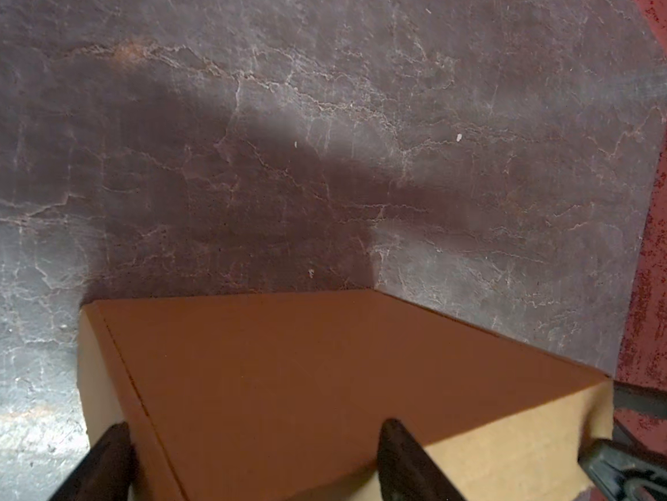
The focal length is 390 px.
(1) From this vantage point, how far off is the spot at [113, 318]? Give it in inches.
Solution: About 6.2 in.
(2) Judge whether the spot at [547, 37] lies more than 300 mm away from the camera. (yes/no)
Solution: yes
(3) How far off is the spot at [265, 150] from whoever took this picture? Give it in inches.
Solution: 9.1 in from the camera.
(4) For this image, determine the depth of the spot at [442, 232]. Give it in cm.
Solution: Approximately 35.4 cm.
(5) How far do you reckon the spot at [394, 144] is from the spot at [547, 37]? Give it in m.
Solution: Roughly 0.244 m.
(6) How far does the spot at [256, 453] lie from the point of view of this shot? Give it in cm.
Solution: 9.6 cm from the camera.
